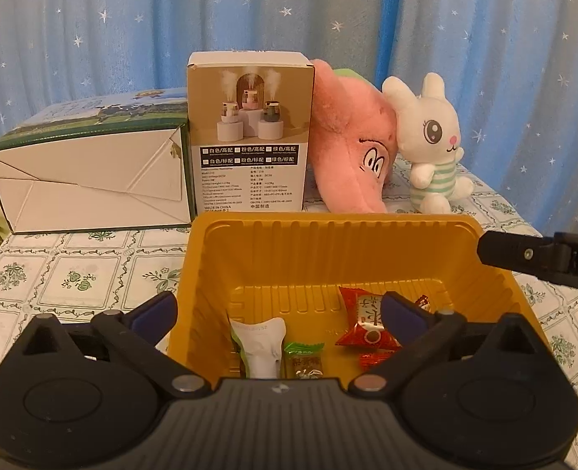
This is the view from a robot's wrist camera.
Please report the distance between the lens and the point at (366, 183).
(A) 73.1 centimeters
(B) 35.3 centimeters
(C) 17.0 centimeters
B

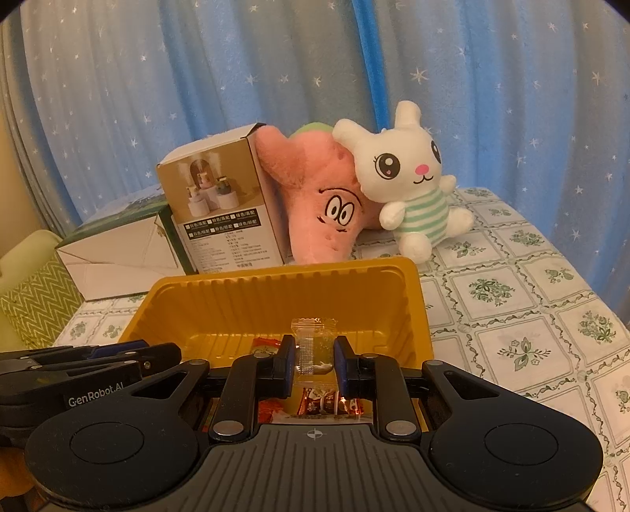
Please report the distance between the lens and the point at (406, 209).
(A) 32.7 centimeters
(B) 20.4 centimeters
A

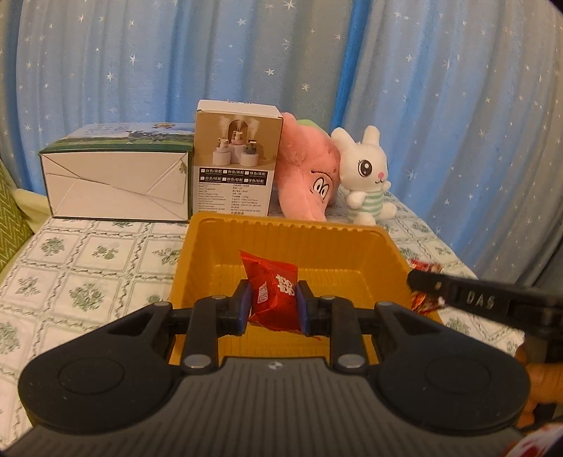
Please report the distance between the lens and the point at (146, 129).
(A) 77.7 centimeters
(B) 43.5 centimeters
B

